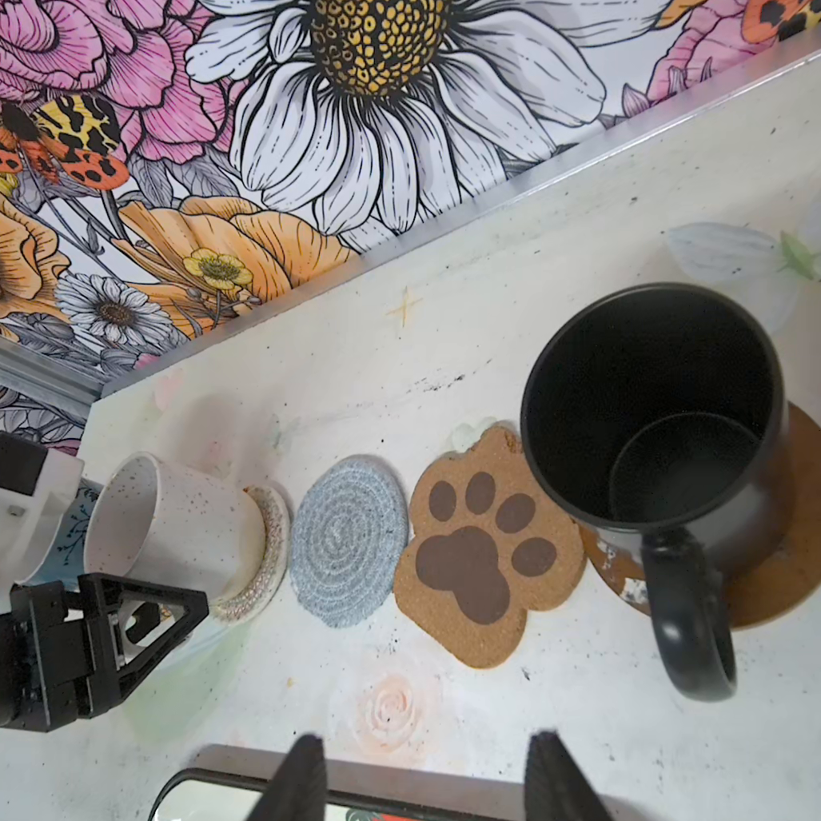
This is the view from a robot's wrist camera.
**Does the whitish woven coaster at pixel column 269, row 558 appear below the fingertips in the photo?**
no

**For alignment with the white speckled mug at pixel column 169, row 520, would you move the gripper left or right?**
left

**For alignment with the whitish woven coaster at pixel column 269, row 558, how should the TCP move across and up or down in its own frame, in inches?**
left by 4.4 / down by 6.2

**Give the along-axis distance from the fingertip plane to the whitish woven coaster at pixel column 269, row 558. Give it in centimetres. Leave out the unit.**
26.8

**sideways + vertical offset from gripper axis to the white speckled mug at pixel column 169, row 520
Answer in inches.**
left by 6.2 / down by 3.9

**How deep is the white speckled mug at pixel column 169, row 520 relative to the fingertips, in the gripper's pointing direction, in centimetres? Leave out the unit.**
22.6

